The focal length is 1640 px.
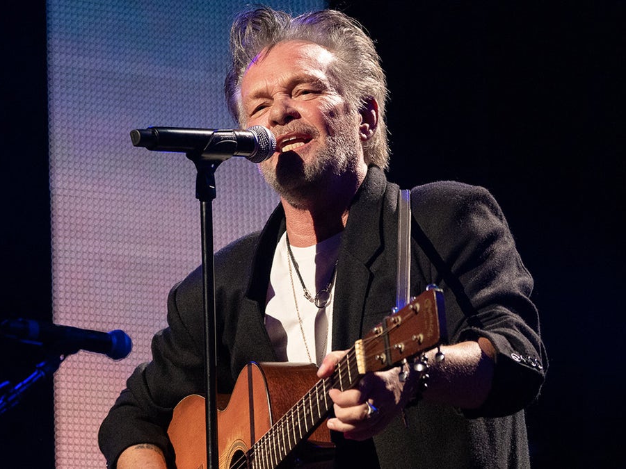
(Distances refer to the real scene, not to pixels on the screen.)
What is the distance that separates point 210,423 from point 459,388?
69cm

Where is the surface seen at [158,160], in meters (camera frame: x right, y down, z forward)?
(-0.76, -0.36, 8.09)

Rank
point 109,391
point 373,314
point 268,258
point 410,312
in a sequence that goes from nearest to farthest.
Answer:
point 410,312 → point 373,314 → point 268,258 → point 109,391

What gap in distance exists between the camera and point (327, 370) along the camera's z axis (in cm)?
373

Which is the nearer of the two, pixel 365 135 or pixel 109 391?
pixel 365 135

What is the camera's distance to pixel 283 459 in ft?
14.4

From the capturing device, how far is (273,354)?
556 cm

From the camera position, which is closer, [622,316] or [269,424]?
[269,424]

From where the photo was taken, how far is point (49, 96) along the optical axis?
8145 millimetres

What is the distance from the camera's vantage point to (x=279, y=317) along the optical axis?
5.83 metres

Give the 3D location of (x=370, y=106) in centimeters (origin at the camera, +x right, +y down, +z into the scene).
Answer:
(23, -51, 656)

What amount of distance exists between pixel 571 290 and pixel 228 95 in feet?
7.01

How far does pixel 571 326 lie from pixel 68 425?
256 cm

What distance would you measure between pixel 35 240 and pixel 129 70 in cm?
97

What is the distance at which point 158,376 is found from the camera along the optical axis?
21.3 ft

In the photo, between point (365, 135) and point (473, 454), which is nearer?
point (473, 454)

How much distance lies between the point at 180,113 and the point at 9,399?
206 centimetres

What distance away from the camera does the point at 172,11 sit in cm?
851

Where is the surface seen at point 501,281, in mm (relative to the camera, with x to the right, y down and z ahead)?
(512, 126, 4454)

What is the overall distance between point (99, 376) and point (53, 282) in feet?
1.68

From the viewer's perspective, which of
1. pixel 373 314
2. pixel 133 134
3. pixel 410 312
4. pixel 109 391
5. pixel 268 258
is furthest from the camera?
pixel 109 391

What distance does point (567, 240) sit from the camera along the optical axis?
8286mm

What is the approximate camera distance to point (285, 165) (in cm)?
571
